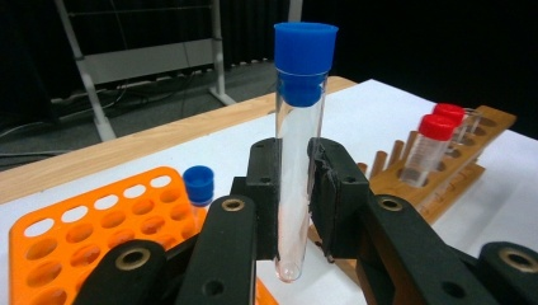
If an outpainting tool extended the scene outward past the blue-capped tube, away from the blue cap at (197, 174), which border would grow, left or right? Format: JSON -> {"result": "right"}
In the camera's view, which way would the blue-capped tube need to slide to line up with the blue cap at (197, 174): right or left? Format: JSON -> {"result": "left"}
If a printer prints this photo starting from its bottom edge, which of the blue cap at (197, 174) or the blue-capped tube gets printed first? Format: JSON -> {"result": "the blue cap"}
